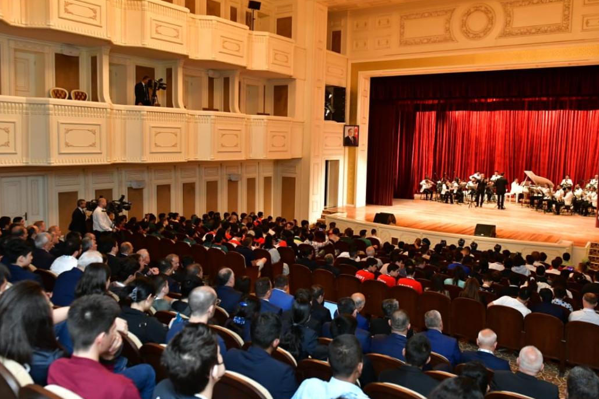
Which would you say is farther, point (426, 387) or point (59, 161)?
point (59, 161)

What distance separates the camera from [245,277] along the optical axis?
5.49 m

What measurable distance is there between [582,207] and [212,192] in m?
13.1

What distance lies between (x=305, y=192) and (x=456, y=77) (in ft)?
22.3

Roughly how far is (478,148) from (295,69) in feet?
32.5

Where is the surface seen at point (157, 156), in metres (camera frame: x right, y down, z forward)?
(-3.65, -1.11, 12.83)

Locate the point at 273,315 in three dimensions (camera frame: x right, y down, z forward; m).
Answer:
(-0.17, 0.76, 3.25)

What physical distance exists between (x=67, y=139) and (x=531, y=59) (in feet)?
42.7

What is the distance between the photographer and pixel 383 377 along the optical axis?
3396mm

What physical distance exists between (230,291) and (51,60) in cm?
943

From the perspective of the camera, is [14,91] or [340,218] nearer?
[14,91]

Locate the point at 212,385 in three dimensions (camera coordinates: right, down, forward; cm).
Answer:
(-38, 82, 220)

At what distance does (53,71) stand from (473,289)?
421 inches

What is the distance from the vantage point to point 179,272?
251 inches

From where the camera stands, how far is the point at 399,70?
676 inches

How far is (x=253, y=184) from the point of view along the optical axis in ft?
57.2

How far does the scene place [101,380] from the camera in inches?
86.0

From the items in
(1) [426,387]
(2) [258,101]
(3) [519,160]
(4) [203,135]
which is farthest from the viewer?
(3) [519,160]

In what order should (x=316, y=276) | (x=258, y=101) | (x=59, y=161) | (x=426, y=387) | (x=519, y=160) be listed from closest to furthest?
(x=426, y=387)
(x=316, y=276)
(x=59, y=161)
(x=258, y=101)
(x=519, y=160)

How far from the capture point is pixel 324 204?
62.9 feet

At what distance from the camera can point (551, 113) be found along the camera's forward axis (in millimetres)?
20465

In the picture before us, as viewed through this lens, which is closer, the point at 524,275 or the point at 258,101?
the point at 524,275

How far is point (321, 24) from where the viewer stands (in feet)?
56.3
